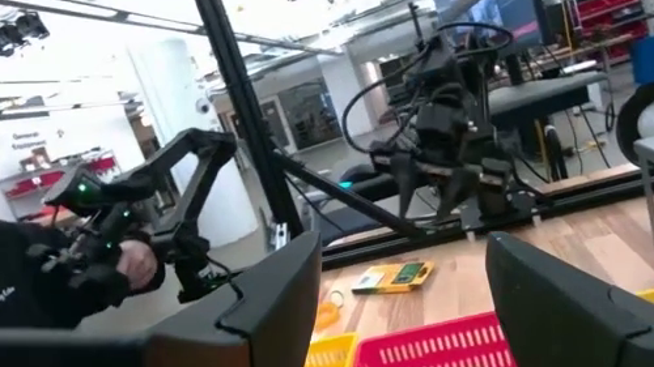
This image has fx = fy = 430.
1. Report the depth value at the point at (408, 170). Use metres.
0.535 m
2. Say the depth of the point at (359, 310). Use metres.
0.597 m
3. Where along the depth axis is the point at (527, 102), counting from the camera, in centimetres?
104.7 cm
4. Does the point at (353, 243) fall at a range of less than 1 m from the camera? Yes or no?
yes
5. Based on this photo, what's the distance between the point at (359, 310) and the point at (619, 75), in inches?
205.7 in
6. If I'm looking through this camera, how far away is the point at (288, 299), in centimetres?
7.7 cm
